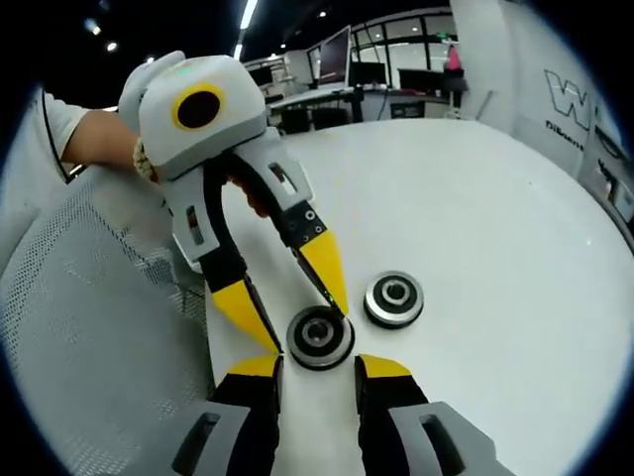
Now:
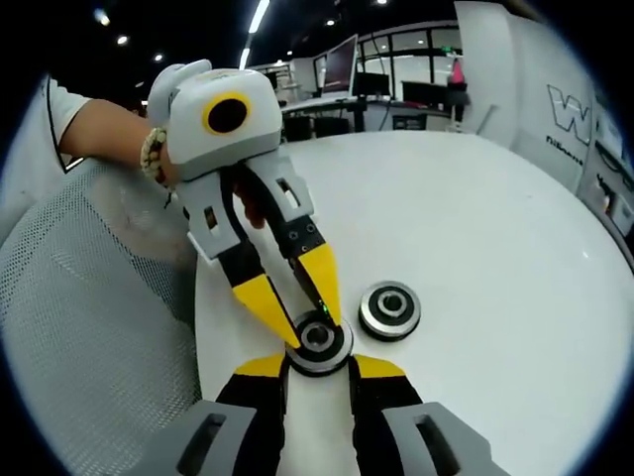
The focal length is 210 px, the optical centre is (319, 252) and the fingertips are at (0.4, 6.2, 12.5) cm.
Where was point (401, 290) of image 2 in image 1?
[404, 279]
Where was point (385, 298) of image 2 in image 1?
[389, 287]
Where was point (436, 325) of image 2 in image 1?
[439, 313]
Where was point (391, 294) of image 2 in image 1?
[394, 283]
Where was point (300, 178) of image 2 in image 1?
[294, 162]
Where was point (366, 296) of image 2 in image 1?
[370, 285]
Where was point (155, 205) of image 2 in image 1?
[156, 205]
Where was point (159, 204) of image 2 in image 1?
[159, 204]
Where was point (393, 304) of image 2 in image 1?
[397, 293]
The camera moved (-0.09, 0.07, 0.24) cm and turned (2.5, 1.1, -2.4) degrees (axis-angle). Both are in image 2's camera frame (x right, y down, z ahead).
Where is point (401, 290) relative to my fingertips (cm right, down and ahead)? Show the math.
Same point in image 1: (404, 279)
Lens distortion: small
Without the rotation = (404, 279) rotated by (-2.5, -1.1, 2.4) degrees = (399, 292)
Disparity in x = 399 − 401 = -2 px, too small to triangulate
Depth ≈ 13.5 cm
Right of the camera ≈ 5.6 cm
Down from the camera ≈ 2.6 cm
Offset = (right, down, depth) − fingertips = (5.6, 2.6, 13.5) − (0.4, 6.2, 12.5) = (5.2, -3.6, 1.0) cm
Between the fingers? no
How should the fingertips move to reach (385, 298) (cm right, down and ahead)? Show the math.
Same point in image 1: (389, 287)
Lens distortion: small
Without the rotation = (389, 287) rotated by (-2.5, -1.1, 2.4) degrees = (383, 299)
Disparity in x = 383 − 385 = -2 px, too small to triangulate
Depth ≈ 13.1 cm
Right of the camera ≈ 4.4 cm
Down from the camera ≈ 3.1 cm
Offset = (right, down, depth) − fingertips = (4.4, 3.1, 13.1) − (0.4, 6.2, 12.5) = (4.0, -3.1, 0.6) cm
Between the fingers? no
